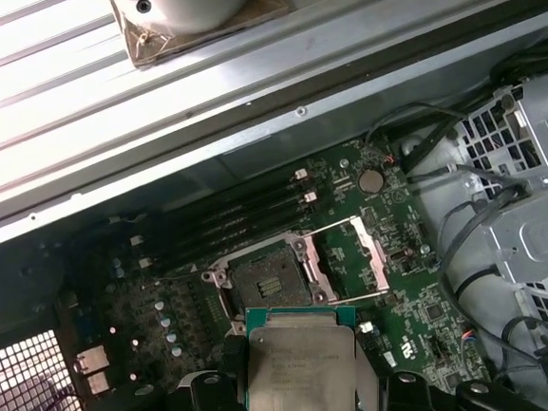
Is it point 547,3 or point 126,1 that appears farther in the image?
point 126,1

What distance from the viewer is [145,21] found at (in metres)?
0.344

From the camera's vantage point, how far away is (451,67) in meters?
0.233

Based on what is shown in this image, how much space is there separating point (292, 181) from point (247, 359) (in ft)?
0.641

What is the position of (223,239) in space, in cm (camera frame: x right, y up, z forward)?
(-4.3, -2.9, 32.5)

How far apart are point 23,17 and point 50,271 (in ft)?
0.918

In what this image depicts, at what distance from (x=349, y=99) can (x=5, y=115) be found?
357mm

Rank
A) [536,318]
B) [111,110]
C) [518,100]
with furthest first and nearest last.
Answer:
1. [111,110]
2. [536,318]
3. [518,100]

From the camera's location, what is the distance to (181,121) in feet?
1.176

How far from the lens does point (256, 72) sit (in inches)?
14.15

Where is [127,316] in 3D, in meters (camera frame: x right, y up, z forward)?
(-0.125, -0.095, 0.323)

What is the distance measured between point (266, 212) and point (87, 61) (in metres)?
0.236

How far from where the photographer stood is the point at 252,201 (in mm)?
326

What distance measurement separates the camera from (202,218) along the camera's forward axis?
0.327 metres

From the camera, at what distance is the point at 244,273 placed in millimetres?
321

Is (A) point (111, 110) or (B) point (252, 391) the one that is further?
(A) point (111, 110)

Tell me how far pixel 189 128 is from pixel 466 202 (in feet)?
0.863

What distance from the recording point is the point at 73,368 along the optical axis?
0.952 ft

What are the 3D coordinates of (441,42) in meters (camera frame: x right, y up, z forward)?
(0.081, 0.079, 0.180)

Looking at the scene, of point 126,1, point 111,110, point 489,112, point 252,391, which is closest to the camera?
point 252,391

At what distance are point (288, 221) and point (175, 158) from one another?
6.27 inches

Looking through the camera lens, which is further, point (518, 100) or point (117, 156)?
point (518, 100)

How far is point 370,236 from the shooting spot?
322mm
